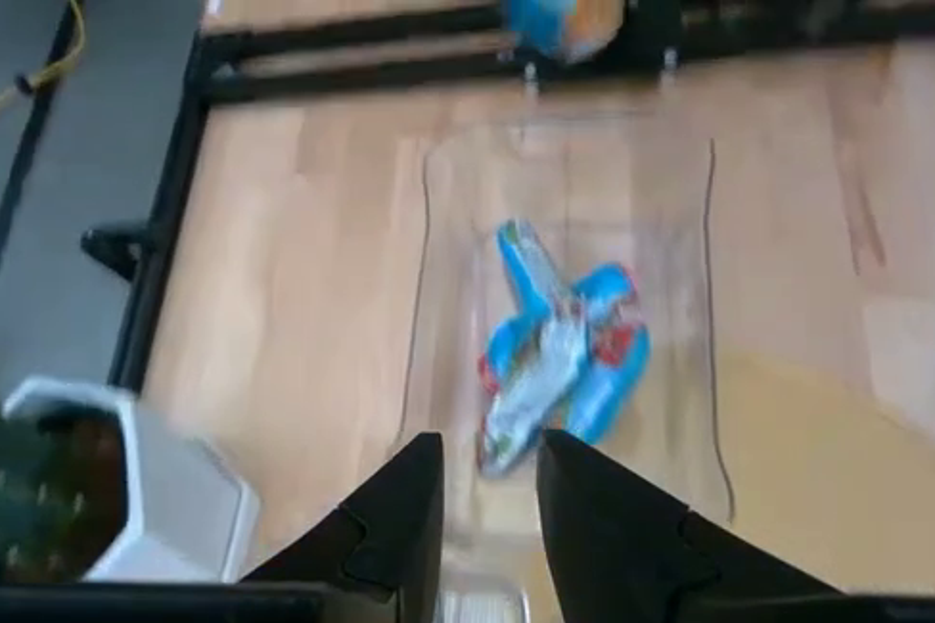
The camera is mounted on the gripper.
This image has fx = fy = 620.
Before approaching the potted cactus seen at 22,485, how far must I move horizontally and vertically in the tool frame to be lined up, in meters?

left: 0.192m, down: 0.100m

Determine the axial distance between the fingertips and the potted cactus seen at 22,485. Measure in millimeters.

149mm

